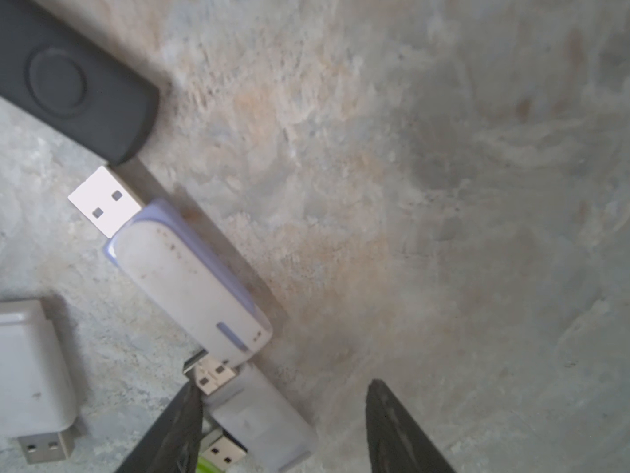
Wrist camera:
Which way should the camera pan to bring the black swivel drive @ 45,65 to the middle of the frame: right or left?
Left

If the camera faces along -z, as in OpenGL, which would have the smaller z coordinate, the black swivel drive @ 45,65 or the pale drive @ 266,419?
The pale drive

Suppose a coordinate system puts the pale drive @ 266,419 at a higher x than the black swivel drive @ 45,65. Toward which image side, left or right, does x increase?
Right

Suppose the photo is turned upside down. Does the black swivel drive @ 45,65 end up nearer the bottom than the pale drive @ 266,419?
Yes

